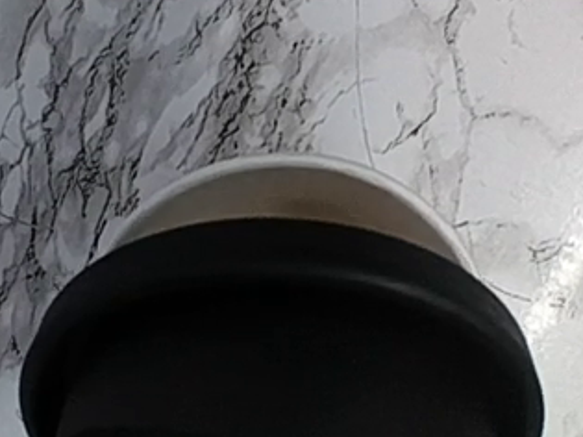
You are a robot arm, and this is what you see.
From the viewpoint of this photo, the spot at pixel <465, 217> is 8.9 inches away.
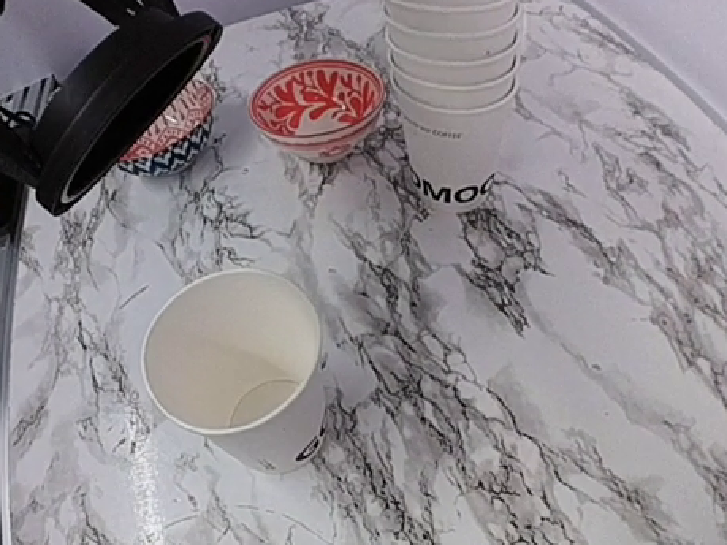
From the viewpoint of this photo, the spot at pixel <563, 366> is 13.4 inches away.
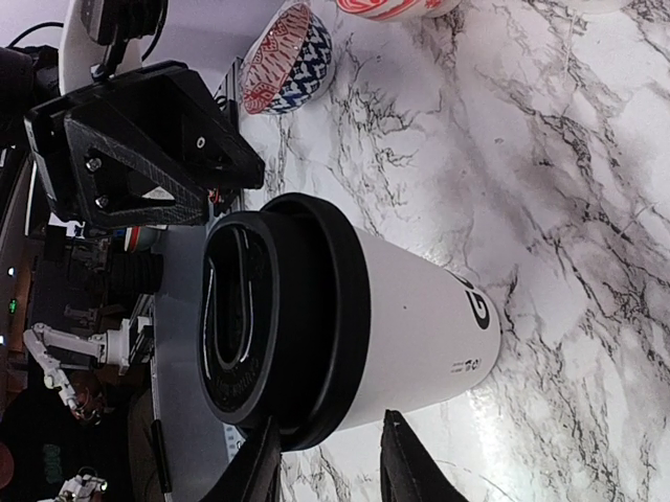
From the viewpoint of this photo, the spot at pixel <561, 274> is 5.5 inches away.
